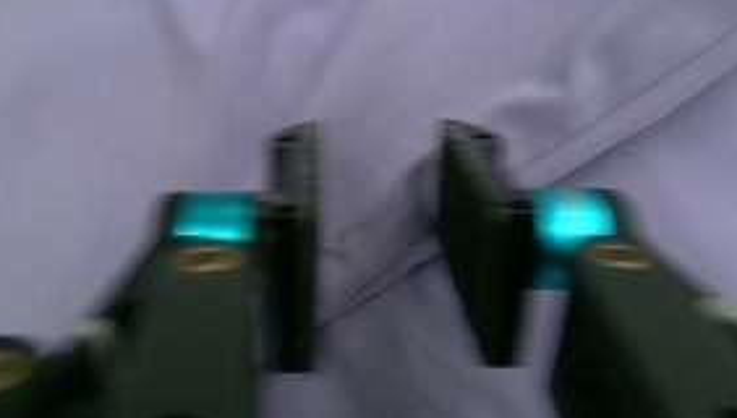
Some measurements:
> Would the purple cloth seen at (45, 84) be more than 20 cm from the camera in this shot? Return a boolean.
false
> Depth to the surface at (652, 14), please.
Looks like 14.6 cm.
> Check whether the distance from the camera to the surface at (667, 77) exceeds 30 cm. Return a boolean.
false
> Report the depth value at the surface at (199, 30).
The camera is 16.7 cm from the surface at (199, 30).
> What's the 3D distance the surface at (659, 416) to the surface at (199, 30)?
My estimate is 15.4 cm.
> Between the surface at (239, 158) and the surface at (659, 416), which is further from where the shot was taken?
That would be the surface at (239, 158).
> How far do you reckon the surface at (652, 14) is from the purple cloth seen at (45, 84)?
Around 17.1 cm, point to point.
